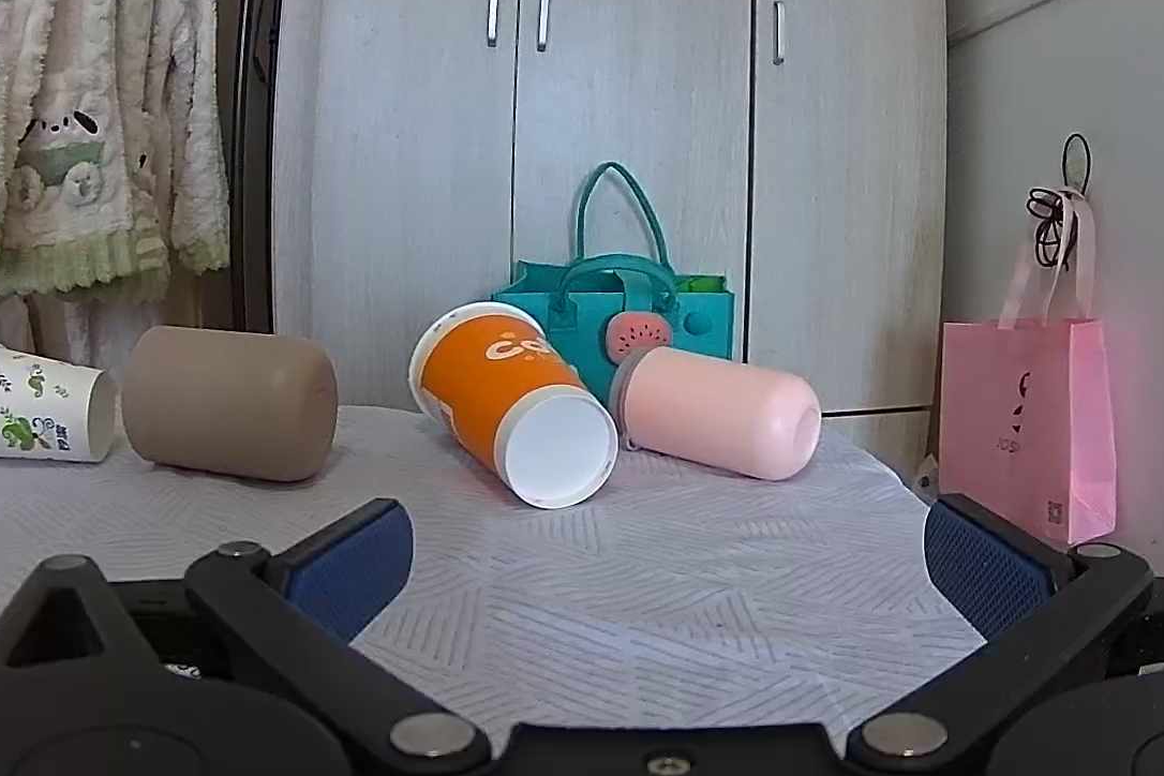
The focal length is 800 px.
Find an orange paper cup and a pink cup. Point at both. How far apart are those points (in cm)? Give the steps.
Orange paper cup: at (486, 372), depth ≈ 40.0 cm
Pink cup: at (730, 416), depth ≈ 42.3 cm
Offset across the image ≈ 12.8 cm
Depth offset = 42.3 - 40.0 = 2.3 cm
Distance = √(offset across the image² + depth offset²) = √(12.8² + 2.3²) = 13.0 cm
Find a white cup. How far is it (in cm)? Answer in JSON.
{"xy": [27, 406], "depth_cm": 32.7}
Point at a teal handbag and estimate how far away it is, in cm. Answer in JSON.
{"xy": [576, 299], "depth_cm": 93.9}
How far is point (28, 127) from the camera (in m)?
0.636
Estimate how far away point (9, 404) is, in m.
0.321
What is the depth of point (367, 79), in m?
1.032
